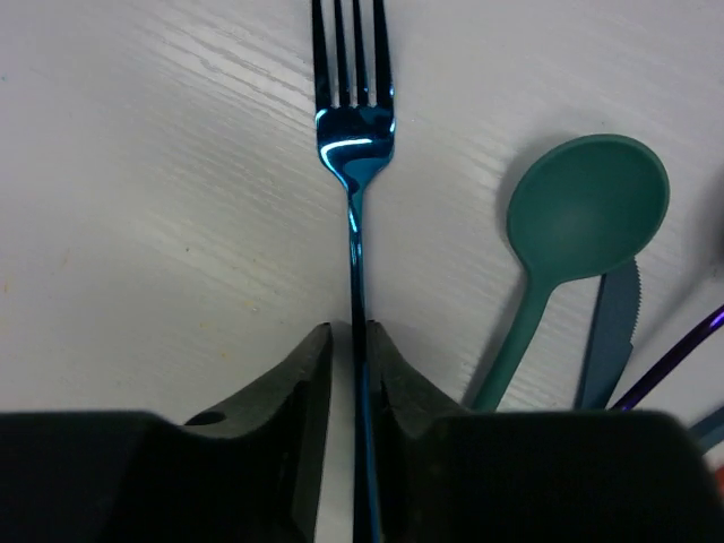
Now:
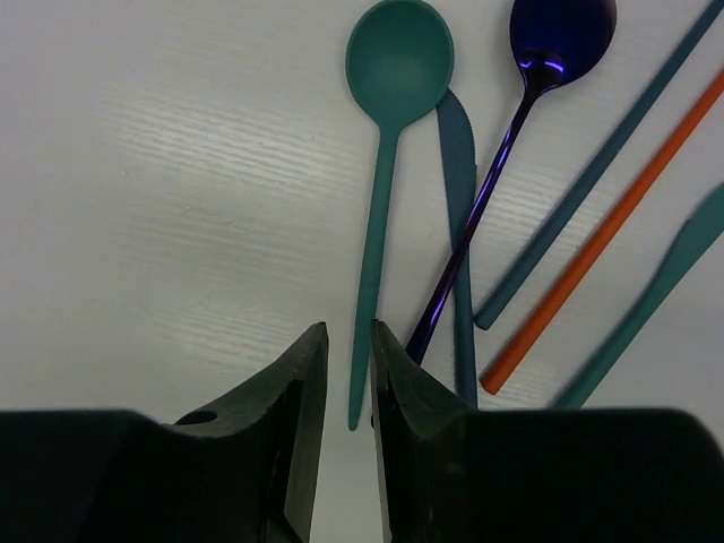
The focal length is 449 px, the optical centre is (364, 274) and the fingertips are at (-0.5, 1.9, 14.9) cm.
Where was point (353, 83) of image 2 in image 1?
[513, 223]
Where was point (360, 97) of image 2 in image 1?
[516, 239]
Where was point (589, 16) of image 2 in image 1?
out of view
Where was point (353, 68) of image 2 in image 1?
[518, 208]
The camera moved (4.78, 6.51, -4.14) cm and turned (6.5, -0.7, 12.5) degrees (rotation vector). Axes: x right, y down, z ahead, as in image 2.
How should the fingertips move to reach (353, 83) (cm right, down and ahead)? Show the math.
In image 1: (513, 223)
Lens distortion: small
Corrected for the turn = (513, 223) rotated by (-6.5, 0.7, -12.5) degrees = (509, 242)
Disparity in y = 242 - 83 = 159 px
Pixels from centre = 242 - 274 = -32 px
Depth = (focal length * move down - pixels from centre * move ahead) / disparity = (449 * 6.51 - (-32) * (-4.14)) / 159 = (2922.99 - 132.48) / 159 = 2790.51 / 159 = 17.6 cm
Right of the camera = (x - centre x) * depth / focal length = (353 - 364) * 17.6 / 449 = -0.4 cm
Down from the camera = (y - centre y) * depth / focal length = (83 - 274) * 17.6 / 449 = -7.5 cm
Offset = (right, down, depth) - fingertips = (-0.4, -7.5, 17.6) - (-0.5, 1.9, 14.9) = (0.1, -9.4, 2.7) cm
Between the fingers? no
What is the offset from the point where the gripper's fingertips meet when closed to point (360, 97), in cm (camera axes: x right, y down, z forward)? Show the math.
In image 1: (516, 239)
Lens distortion: small
Corrected for the turn = (516, 239) rotated by (-6.5, 0.7, -12.5) degrees = (515, 257)
Disparity in y = 257 - 97 = 160 px
Pixels from centre = 257 - 274 = -17 px
Depth = (focal length * move down - pixels from centre * move ahead) / disparity = (449 * 6.51 - (-17) * (-4.14)) / 160 = (2922.99 - 70.38) / 160 = 2852.61 / 160 = 17.8 cm
Right of the camera = (x - centre x) * depth / focal length = (360 - 364) * 17.8 / 449 = -0.2 cm
Down from the camera = (y - centre y) * depth / focal length = (97 - 274) * 17.8 / 449 = -7.0 cm
Offset = (right, down, depth) - fingertips = (-0.2, -7.0, 17.8) - (-0.5, 1.9, 14.9) = (0.3, -8.9, 2.9) cm
Between the fingers? no
